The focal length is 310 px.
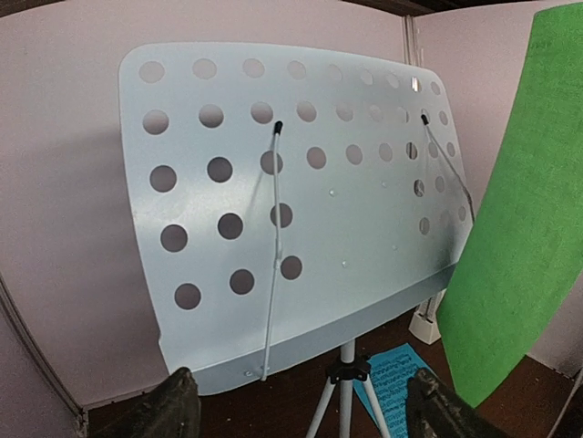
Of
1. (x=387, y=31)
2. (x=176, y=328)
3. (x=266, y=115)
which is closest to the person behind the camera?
(x=176, y=328)

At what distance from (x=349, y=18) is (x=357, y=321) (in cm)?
80.4

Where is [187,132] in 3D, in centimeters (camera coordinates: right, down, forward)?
(-8.3, -7.1, 21.0)

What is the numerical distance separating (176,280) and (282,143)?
136 millimetres

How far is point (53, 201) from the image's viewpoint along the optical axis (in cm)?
48.8

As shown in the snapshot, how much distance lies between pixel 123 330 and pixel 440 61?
1.137 meters

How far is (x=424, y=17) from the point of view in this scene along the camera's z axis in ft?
2.435

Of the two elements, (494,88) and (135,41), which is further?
(494,88)

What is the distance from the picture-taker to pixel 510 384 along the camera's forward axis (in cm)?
59.0

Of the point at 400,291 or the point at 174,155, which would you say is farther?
the point at 400,291

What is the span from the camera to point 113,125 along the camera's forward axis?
51.4cm

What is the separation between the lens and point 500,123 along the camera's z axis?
2.203 feet

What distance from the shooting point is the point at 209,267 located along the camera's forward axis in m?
0.216

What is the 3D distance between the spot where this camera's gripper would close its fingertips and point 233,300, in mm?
139

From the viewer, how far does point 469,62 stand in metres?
0.683

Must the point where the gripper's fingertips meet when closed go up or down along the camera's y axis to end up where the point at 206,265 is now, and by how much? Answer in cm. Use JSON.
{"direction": "up", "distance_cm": 2.7}

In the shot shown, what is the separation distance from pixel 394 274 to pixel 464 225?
0.482 ft

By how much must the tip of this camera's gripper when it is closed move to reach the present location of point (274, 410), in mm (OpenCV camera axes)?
(-59, 371, 541)

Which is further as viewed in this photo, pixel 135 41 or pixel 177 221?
pixel 135 41

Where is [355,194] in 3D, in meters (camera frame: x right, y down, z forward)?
(0.052, -0.031, 0.279)

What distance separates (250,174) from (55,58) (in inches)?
21.46

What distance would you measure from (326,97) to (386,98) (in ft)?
0.271

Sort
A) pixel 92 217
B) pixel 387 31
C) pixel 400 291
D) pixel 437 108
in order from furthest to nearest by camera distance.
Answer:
1. pixel 387 31
2. pixel 92 217
3. pixel 437 108
4. pixel 400 291

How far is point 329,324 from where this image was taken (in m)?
0.257

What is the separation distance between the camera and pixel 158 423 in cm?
6.0

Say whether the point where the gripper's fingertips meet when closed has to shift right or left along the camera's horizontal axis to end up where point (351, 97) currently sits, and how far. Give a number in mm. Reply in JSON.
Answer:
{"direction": "right", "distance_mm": 50}

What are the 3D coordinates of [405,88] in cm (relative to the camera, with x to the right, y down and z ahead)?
(12.7, -16.7, 32.5)
